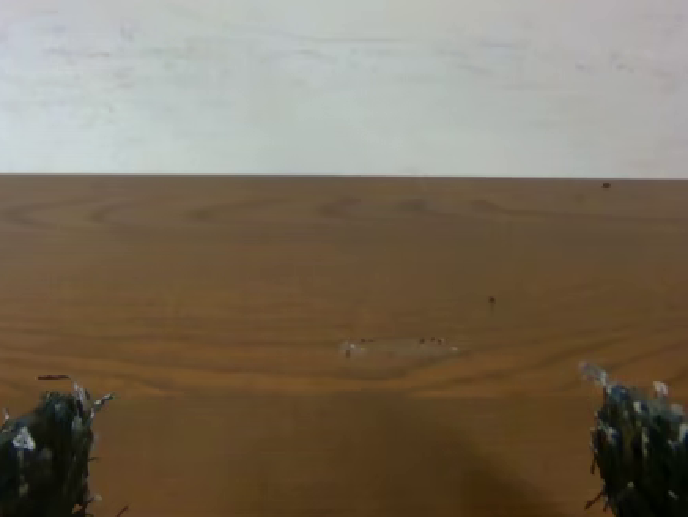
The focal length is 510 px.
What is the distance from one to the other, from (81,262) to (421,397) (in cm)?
31.8

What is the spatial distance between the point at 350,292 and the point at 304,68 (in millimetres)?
276

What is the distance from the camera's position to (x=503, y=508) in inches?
10.40

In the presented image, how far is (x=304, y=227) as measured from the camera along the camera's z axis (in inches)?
20.04

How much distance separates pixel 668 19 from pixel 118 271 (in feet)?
1.99

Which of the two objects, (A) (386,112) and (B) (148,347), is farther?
(A) (386,112)

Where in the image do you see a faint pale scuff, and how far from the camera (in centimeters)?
[391, 347], 36.5 centimeters

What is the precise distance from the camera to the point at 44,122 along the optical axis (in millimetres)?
579

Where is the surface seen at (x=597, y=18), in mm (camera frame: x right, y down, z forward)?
(267, -253, 538)

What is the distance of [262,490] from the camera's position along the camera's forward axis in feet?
0.88

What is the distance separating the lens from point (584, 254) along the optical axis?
1.581ft

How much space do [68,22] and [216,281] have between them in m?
0.34

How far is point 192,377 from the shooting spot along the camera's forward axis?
13.14 inches

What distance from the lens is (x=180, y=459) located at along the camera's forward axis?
28.2 cm

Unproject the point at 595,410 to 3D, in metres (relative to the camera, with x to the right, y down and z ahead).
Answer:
(0.157, 0.095, 0.322)

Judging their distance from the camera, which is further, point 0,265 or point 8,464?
point 0,265

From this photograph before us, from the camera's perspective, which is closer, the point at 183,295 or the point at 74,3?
the point at 183,295

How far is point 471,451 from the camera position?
29.2 centimetres
